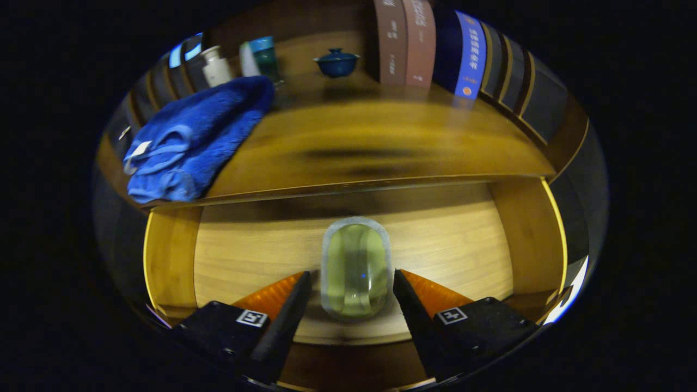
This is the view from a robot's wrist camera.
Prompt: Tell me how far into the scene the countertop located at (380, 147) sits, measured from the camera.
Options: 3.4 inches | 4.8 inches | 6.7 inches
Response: 4.8 inches

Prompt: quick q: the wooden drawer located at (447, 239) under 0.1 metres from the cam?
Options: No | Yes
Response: No

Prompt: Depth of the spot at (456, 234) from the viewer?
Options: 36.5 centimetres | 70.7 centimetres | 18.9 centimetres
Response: 18.9 centimetres

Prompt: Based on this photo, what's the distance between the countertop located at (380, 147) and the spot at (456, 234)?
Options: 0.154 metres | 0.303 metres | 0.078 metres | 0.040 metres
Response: 0.154 metres

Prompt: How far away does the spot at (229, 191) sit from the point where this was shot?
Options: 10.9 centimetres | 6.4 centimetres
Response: 10.9 centimetres

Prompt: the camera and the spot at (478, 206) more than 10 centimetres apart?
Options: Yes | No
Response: Yes

